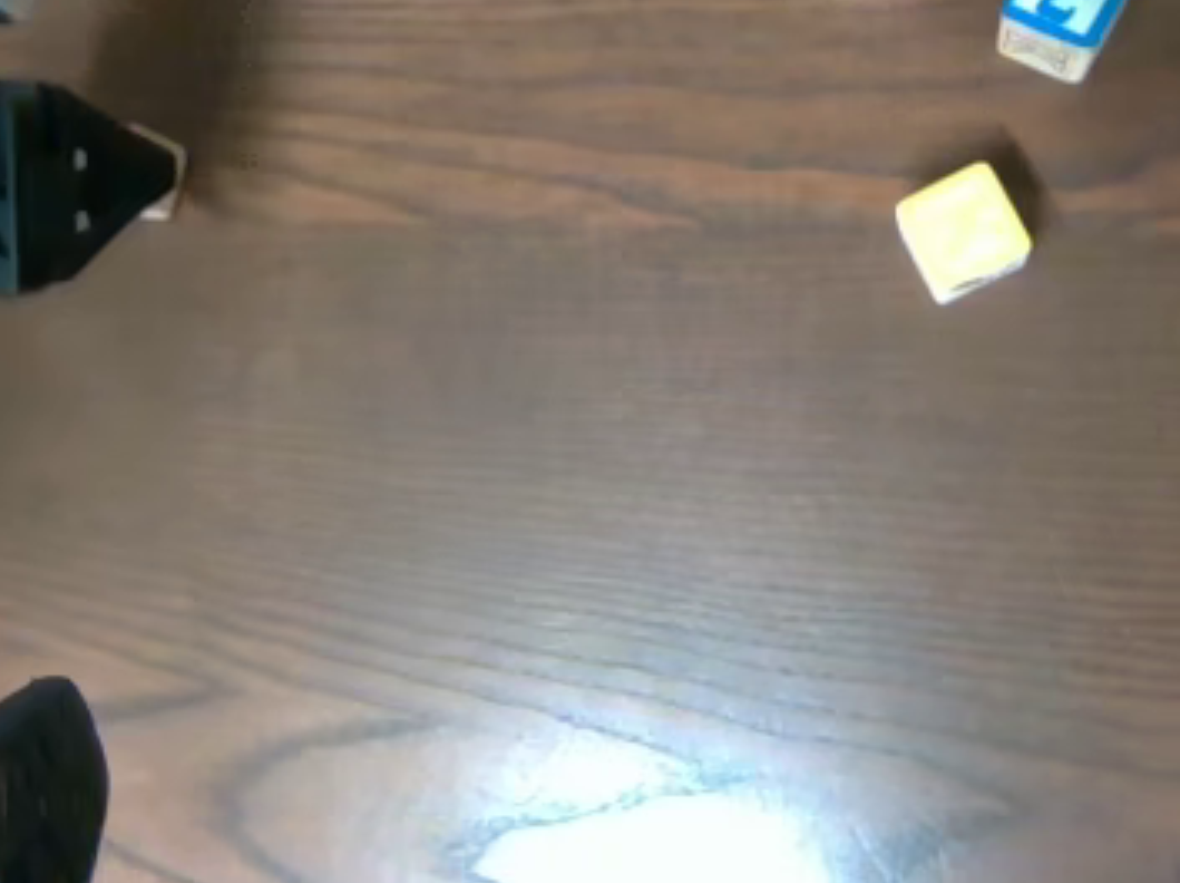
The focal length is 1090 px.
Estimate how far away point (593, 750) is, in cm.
36.6
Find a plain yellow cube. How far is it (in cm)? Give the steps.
Pixel: (967, 235)
Edges: (938, 181), (989, 283)
Size in the image = sqrt((989 - 938)^2 + (283 - 181)^2) = 114 px
Actual size: about 3.4 cm
Depth = focal length * actual size / size in the image = 1090 * 3.4 / 114 = 32.5 cm
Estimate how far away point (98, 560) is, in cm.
42.9
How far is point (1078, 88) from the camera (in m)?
0.348
